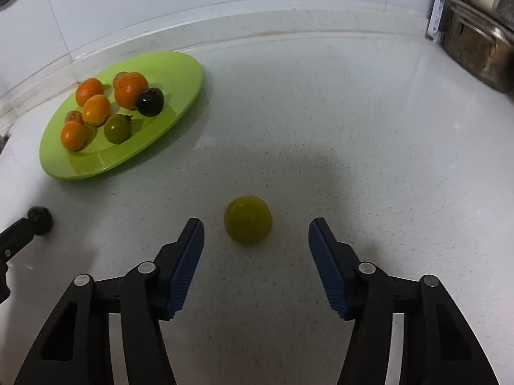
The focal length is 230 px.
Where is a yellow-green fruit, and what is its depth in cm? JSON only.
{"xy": [247, 216], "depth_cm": 12.6}
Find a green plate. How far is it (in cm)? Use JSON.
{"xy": [175, 74], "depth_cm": 25.0}
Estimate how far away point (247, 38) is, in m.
0.34
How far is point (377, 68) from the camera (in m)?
0.27
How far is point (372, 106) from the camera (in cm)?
21.4
